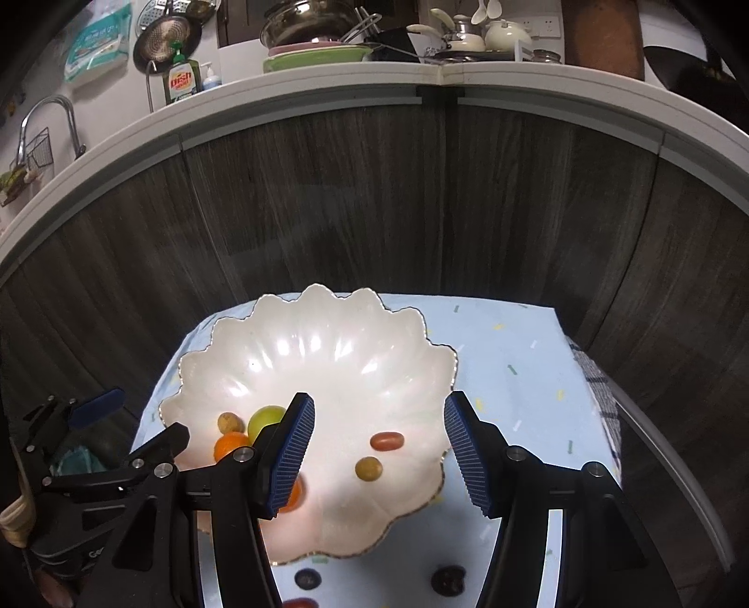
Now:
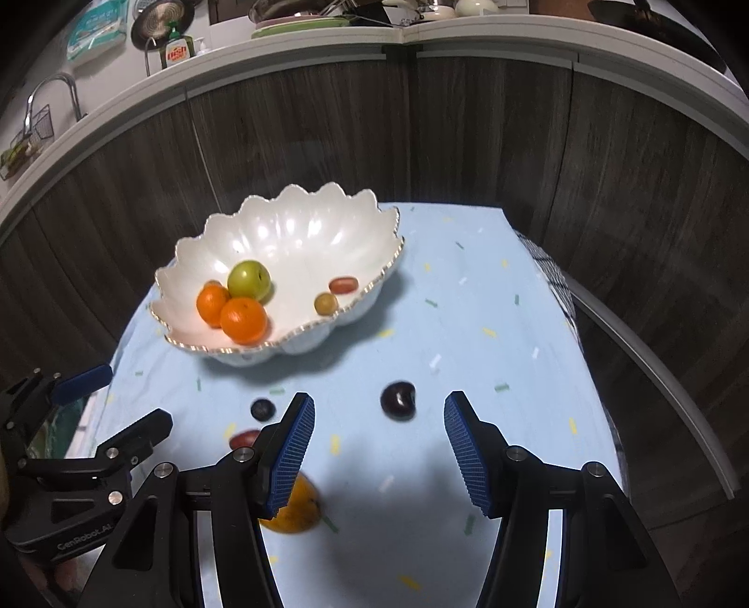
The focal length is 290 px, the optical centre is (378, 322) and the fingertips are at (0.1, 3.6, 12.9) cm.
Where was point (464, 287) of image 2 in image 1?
[518, 434]
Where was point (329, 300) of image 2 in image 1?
[374, 467]
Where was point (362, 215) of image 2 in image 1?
[405, 341]
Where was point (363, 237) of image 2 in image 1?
[407, 369]
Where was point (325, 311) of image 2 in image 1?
[368, 478]
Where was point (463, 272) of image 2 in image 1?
[516, 410]
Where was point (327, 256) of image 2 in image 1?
[362, 386]
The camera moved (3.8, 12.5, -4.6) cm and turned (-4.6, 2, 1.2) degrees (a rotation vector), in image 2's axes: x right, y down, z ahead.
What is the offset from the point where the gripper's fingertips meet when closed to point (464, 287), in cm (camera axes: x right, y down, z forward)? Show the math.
Match in image 1: (518, 434)
Lens distortion: too large to triangulate
Depth ≈ 30.3 cm
Right of the camera ≈ 9.3 cm
Down from the camera ≈ -3.8 cm
From the fingertips = (right, down, depth) − fingertips = (9.3, -3.8, 30.3) − (0.1, 3.6, 12.9) = (9.2, -7.4, 17.4) cm
If I closed now, would that point be between the fingertips? no
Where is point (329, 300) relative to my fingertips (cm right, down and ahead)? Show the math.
Match in image 1: (374, 467)
Lens distortion: too large to triangulate
Depth ≈ 27.2 cm
Right of the camera = (x − centre x) × depth / focal length = (329 − 378) × 27.2 / 290 = -4.6 cm
Down from the camera = (y − centre y) × depth / focal length = (300 − 322) × 27.2 / 290 = -2.1 cm
From the fingertips = (right, down, depth) − fingertips = (-4.6, -2.1, 27.2) − (0.1, 3.6, 12.9) = (-4.7, -5.7, 14.3) cm
If I closed now, would that point be between the fingertips? no
